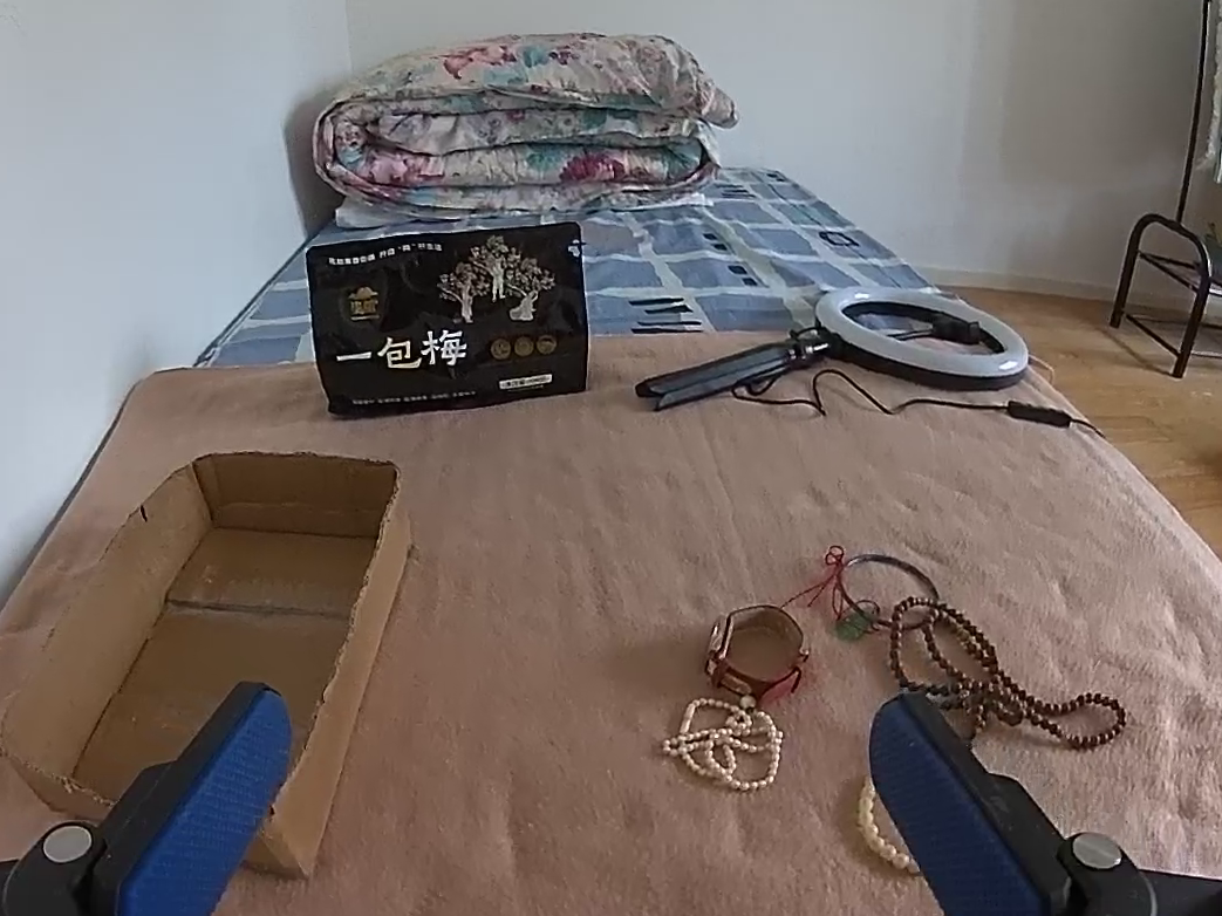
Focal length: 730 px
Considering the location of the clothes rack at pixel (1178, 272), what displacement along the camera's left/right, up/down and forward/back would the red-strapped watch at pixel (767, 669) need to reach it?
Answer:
1559mm right, 700mm up, 1019mm forward
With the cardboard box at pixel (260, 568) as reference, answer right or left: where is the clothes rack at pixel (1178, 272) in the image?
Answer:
right
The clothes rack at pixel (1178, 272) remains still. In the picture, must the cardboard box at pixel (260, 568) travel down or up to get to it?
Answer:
up
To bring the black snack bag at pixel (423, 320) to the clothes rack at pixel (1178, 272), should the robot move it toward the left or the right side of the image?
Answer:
right
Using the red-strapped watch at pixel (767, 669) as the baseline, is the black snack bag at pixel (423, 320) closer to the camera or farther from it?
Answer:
farther
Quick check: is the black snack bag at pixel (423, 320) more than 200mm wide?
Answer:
no
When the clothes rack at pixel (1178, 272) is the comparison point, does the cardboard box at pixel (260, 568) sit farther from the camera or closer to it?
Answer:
closer
